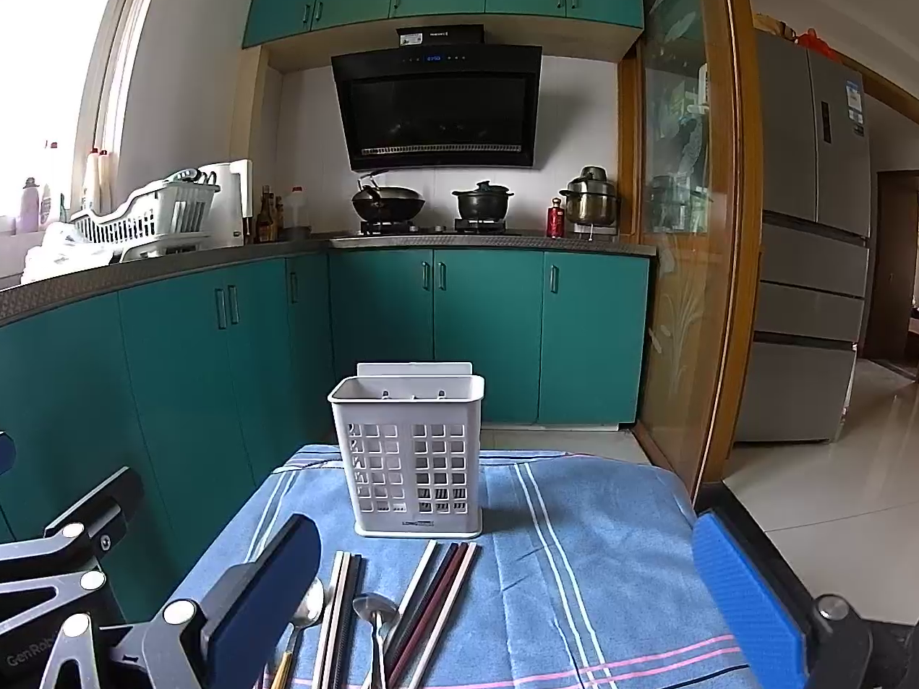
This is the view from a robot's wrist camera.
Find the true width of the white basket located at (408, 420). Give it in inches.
Best guess: 5.2 inches.

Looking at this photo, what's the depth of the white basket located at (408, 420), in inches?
Looks like 15.6 inches.

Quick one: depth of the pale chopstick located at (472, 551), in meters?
0.423 meters.

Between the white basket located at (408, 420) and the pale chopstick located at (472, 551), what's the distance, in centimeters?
Somewhere around 14.6 centimeters.

